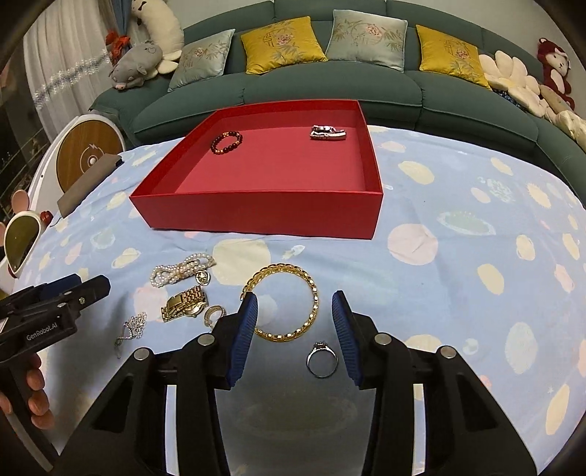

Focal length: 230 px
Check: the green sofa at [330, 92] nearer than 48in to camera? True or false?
True

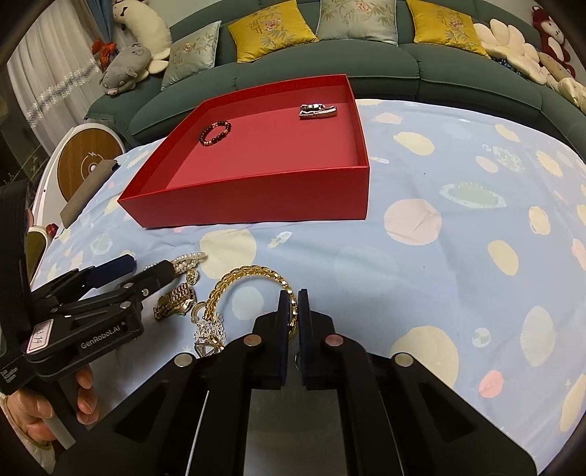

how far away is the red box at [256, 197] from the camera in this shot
6.2in

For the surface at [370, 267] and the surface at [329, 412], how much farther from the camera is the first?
1.8in

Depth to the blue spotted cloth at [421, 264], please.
5.2in

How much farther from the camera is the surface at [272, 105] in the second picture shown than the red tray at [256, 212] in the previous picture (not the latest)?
5.4in

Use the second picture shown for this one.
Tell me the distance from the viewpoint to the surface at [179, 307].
5.9in

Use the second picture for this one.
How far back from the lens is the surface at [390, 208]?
6.5in

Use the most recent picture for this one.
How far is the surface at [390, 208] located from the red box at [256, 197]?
4.1in

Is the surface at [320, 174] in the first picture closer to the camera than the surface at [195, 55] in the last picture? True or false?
True

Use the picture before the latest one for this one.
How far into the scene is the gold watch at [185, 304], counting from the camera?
6.1in

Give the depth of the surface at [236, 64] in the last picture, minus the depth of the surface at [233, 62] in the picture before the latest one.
-6.7in

